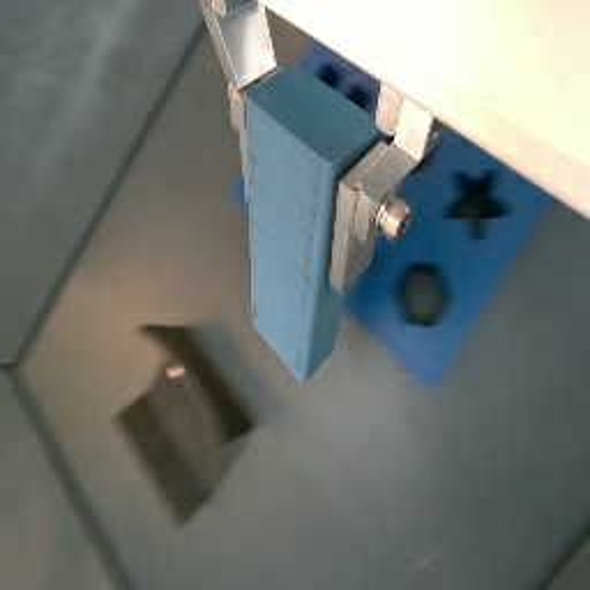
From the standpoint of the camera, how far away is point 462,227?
289 millimetres

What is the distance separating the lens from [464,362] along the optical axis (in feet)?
1.075

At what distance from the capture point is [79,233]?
467 mm

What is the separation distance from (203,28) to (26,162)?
24.5cm

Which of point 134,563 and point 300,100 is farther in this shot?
point 134,563

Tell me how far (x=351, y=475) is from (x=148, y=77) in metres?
0.415

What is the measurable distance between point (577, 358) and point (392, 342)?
157 millimetres

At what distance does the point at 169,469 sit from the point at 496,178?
378mm

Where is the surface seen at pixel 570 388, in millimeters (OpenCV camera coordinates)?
(239, 59, 301)

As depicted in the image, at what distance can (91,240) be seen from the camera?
0.473 meters

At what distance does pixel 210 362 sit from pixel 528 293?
31.7 centimetres

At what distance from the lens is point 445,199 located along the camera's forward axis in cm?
29.4

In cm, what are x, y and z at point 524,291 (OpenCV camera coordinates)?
(20.9, -0.2, 31.6)

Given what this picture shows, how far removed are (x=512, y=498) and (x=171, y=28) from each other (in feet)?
1.690

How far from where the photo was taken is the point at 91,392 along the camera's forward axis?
457 millimetres

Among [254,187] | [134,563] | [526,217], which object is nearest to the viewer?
[254,187]

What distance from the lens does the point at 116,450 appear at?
44.0 cm

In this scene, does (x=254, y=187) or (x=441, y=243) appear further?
(x=441, y=243)

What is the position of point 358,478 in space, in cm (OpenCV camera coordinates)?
(6.8, 13.4, 35.0)

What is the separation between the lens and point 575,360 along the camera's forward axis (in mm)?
301

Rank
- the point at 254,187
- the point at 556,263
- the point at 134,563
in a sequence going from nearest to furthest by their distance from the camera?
1. the point at 254,187
2. the point at 556,263
3. the point at 134,563

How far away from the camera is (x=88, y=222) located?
0.467 meters

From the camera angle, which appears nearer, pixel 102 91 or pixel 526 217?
pixel 526 217
